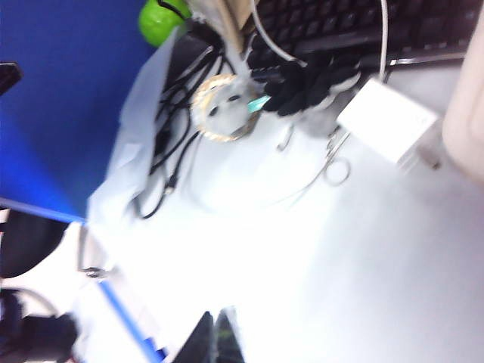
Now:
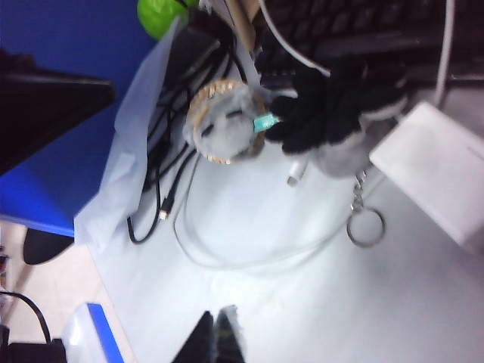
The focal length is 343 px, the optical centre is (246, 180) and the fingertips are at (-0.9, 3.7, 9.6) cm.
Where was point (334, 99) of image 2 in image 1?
[311, 80]
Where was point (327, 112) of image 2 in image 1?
[307, 88]
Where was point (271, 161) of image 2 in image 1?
[263, 136]
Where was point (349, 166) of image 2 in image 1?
[323, 128]
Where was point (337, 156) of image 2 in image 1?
[315, 119]
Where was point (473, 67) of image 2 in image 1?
[403, 55]
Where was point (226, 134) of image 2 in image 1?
[228, 114]
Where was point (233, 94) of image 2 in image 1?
[232, 83]
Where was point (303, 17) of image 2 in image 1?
[284, 24]
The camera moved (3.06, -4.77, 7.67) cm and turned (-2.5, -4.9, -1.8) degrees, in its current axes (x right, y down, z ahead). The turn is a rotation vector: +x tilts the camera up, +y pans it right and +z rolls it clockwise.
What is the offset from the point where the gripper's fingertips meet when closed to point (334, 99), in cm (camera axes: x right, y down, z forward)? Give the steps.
Same point in image 1: (311, 80)
Lens distortion: small
Corrected for the turn = (311, 80) rotated by (2.5, 4.9, 1.8) degrees = (347, 64)
Shift in y = 64 - 99 = -35 px
Pixels from centre = 64 - 180 = -116 px
Depth = (focal length * move down - pixels from centre * move ahead) / shift = (343 * (-4.77) - (-116) * 7.67) / (-35) = (-1636.11 - (-889.72)) / (-35) = -746.39 / (-35) = 21.3 cm
Right of the camera = (x - centre x) * depth / focal length = (334 - 246) * 21.3 / 343 = 5.5 cm
Down from the camera = (y - centre y) * depth / focal length = (99 - 180) * 21.3 / 343 = -5.0 cm
Offset = (right, down, depth) - fingertips = (5.5, -5.0, 21.3) - (-0.9, 3.7, 9.6) = (6.4, -8.7, 11.7) cm
Would the fingertips close on that exact spot? no
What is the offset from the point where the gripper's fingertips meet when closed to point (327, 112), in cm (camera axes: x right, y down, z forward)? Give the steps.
Same point in image 1: (307, 88)
Lens distortion: small
Corrected for the turn = (307, 88) rotated by (2.5, 4.9, 1.8) degrees = (342, 72)
Shift in y = 72 - 112 = -40 px
Pixels from centre = 72 - 180 = -108 px
Depth = (focal length * move down - pixels from centre * move ahead) / shift = (343 * (-4.77) - (-108) * 7.67) / (-40) = (-1636.11 - (-828.36)) / (-40) = -807.75 / (-40) = 20.2 cm
Right of the camera = (x - centre x) * depth / focal length = (327 - 246) * 20.2 / 343 = 4.8 cm
Down from the camera = (y - centre y) * depth / focal length = (112 - 180) * 20.2 / 343 = -4.0 cm
Offset = (right, down, depth) - fingertips = (4.8, -4.0, 20.2) - (-0.9, 3.7, 9.6) = (5.7, -7.7, 10.6) cm
Would the fingertips close on that exact spot? no
